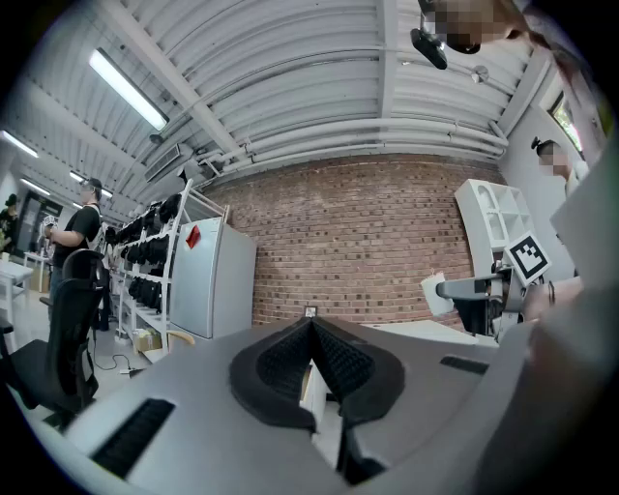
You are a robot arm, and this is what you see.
Input: Along the viewing direction, how far away is the point at [388, 291]?
Output: Roughly 1.13 m from the viewpoint.
Input: With the point at [307, 311] as zero, what's the depth of the point at [249, 225]?
Output: by 0.41 m
Input: Please tell me the depth of the point at [211, 212] as seen from the camera.
Output: Somewhere near 1.51 m.
Input: Guess how far the point at [357, 180] is from the lens.
Output: I'd estimate 1.45 m.
Input: What's the straight distance from the point at [249, 225] over to the point at [352, 288]?
Output: It's about 1.31 m.
Input: Looking at this photo, what's the depth of the point at [352, 288]?
Output: Depth: 1.21 m.
Input: Check: the point at [299, 302] nearer than 0.92 m to camera?
Output: Nope.
